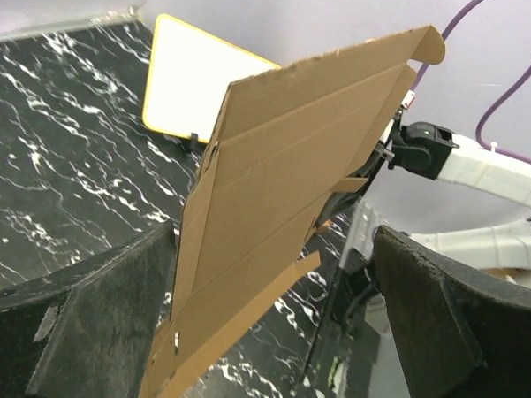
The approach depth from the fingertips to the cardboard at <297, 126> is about 8 cm.
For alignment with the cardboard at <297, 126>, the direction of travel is right.
